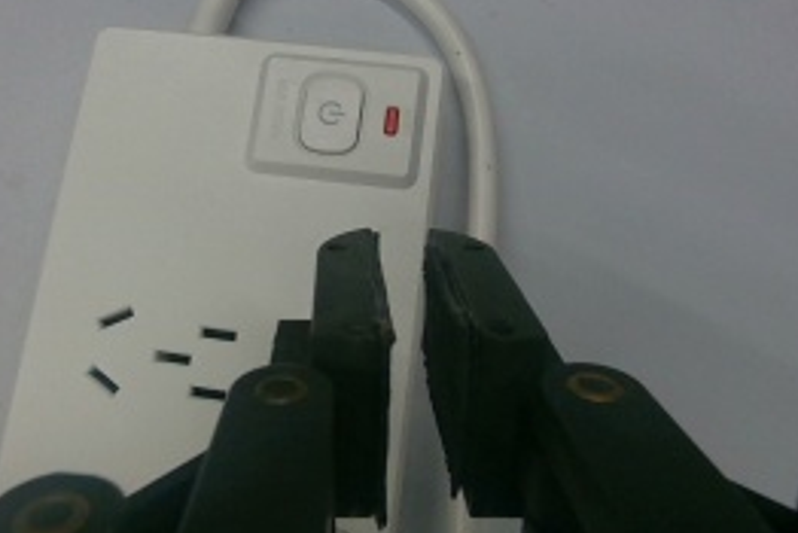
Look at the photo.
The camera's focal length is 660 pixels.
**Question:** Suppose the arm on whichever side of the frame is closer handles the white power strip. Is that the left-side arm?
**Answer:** yes

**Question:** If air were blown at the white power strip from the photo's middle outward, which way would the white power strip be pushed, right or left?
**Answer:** left

